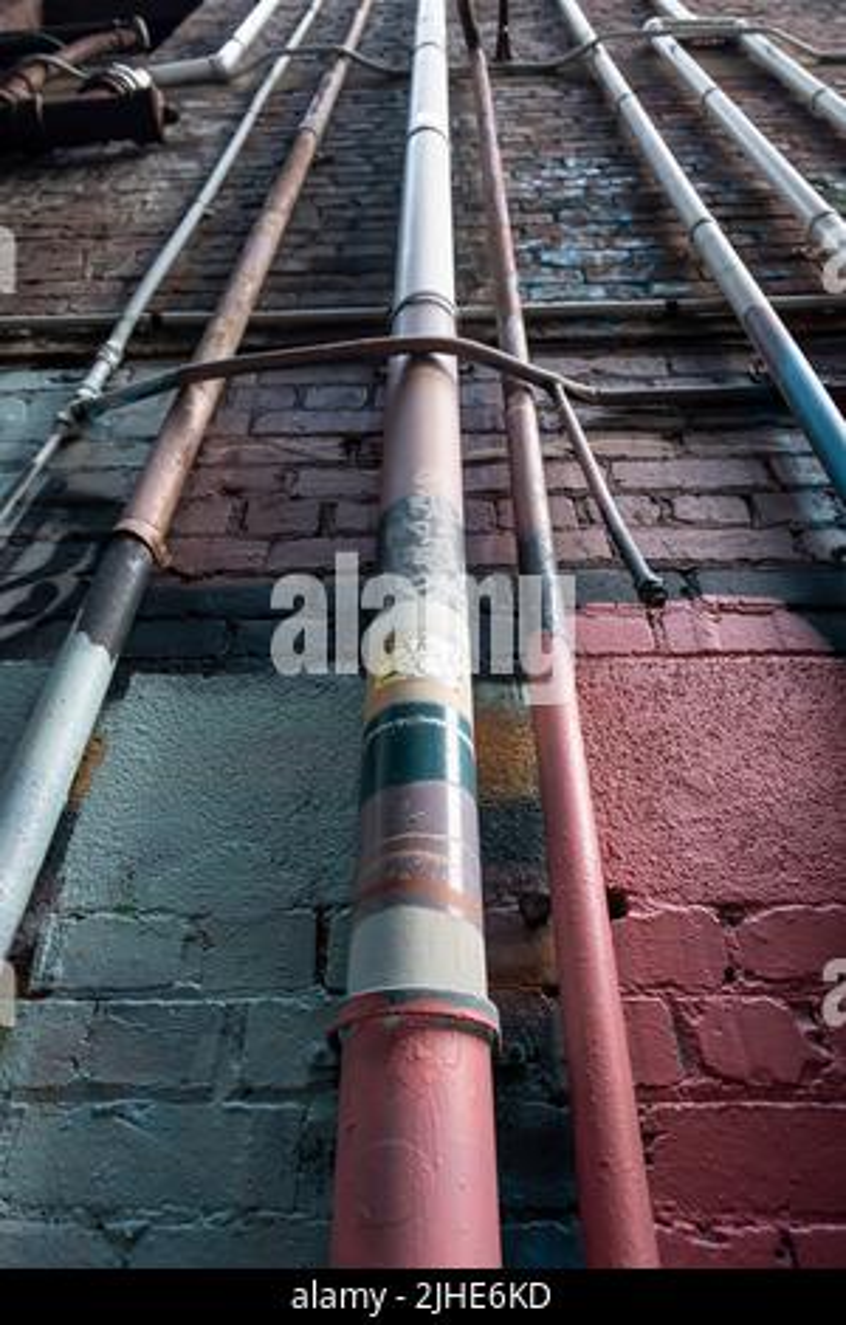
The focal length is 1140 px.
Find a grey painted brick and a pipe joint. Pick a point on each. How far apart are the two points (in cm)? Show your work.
Grey painted brick: pixel (235, 1244), depth ≈ 103.8 cm
Pipe joint: pixel (421, 1010), depth ≈ 95.7 cm
Gap in the image plane ≈ 29.3 cm
Depth gap = 103.8 − 95.7 = 8.1 cm
Straight-line distance = √(gap in the image plane² + depth gap²) = √(29.3² + 8.1²) = 30.4 cm
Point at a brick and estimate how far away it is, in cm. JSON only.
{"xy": [114, 954], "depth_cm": 120.7}
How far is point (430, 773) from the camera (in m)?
1.099
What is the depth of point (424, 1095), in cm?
92.3
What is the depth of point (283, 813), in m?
1.308
